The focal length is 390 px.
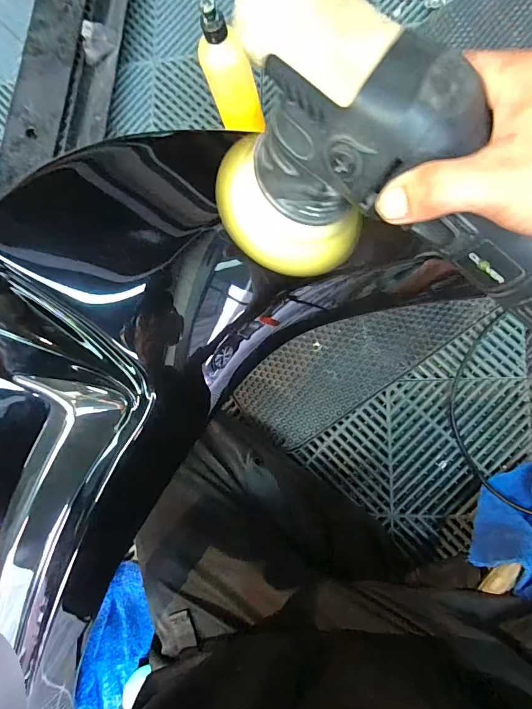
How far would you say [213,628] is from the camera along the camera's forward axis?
0.43 metres

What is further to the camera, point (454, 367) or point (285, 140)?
point (454, 367)

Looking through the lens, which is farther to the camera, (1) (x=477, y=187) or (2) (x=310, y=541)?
(2) (x=310, y=541)

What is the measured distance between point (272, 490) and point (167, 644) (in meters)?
0.22

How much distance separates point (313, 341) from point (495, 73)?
422mm

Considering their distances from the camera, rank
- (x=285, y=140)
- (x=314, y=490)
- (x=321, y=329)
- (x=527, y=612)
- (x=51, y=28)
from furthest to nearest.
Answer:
(x=51, y=28) > (x=321, y=329) > (x=314, y=490) > (x=527, y=612) > (x=285, y=140)

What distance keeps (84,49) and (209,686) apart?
3.118ft

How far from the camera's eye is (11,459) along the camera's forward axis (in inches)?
12.28

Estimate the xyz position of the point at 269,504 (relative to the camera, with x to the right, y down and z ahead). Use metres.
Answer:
(0.006, 0.188, 0.470)

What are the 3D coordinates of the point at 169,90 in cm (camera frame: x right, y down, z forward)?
(-16.7, -46.1, 76.3)

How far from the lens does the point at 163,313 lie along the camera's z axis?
401 mm

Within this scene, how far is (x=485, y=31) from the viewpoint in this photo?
64.3 centimetres

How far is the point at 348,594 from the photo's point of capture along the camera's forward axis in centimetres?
40.5

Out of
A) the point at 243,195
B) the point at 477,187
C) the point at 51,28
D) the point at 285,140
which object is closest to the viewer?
the point at 477,187

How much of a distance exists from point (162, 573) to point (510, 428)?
50.8 cm

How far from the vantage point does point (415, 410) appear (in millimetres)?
565

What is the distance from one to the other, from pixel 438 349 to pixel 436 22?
0.53 meters

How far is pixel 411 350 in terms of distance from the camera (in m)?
0.57

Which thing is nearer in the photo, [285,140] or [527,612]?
[285,140]

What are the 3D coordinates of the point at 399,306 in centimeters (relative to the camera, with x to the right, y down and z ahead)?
(20.7, -7.0, 59.8)

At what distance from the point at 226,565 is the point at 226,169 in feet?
1.30

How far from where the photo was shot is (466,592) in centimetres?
42.6

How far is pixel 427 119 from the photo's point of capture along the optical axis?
190mm
